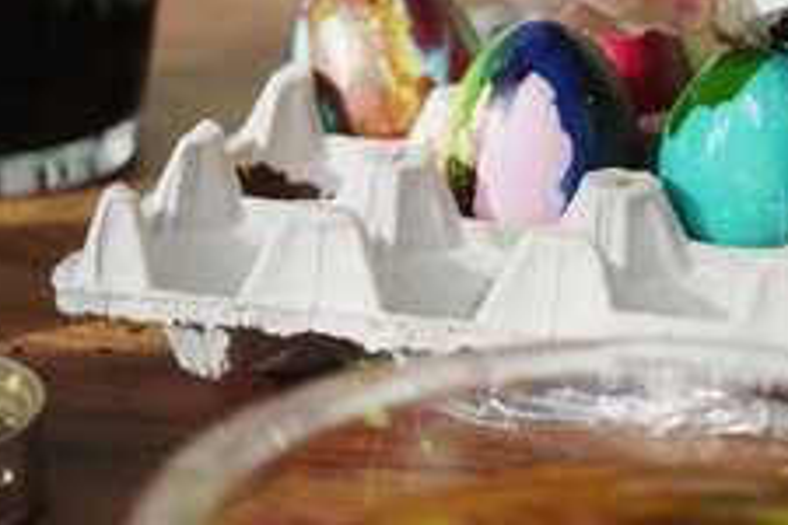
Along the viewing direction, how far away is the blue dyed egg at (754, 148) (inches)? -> 32.2 in
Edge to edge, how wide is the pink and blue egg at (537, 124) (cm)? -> 4.3 cm
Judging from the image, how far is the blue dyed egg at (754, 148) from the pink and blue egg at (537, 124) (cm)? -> 5.1 cm
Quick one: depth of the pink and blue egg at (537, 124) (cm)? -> 83.2 cm
